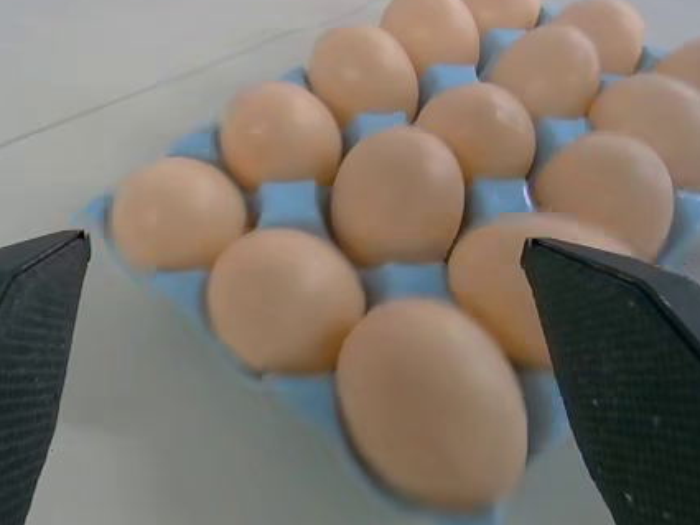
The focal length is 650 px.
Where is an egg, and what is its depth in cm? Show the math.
Location: (432, 405)
Edges: (390, 302), (474, 510)
Size in the image = √((474 − 390)² + (510 − 302)²) = 224 px
Real size ≈ 4.8 cm
Distance from the camera = focal length × real size ÷ size in the image = 650 × 4.8 ÷ 224 = 13.9 cm
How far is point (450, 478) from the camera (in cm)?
12.7
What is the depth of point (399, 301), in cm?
15.8
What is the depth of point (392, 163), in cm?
18.0
